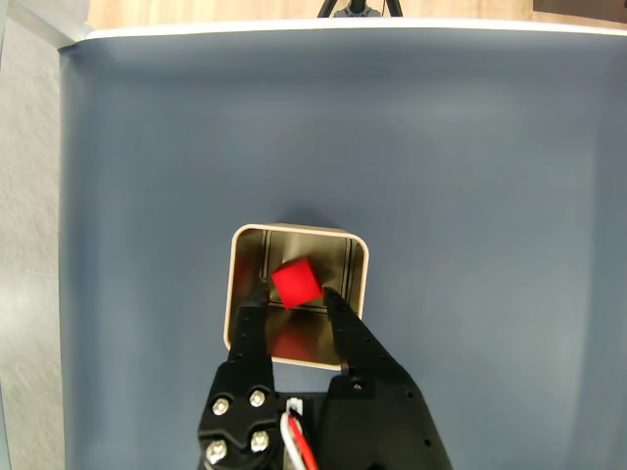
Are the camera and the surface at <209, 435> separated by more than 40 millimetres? yes
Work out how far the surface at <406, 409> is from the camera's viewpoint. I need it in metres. 0.08 metres
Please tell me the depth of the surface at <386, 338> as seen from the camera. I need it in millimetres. 193 millimetres
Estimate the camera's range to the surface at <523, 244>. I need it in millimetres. 181 millimetres
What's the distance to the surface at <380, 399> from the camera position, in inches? 3 inches
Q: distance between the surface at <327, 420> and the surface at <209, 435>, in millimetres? 35 millimetres
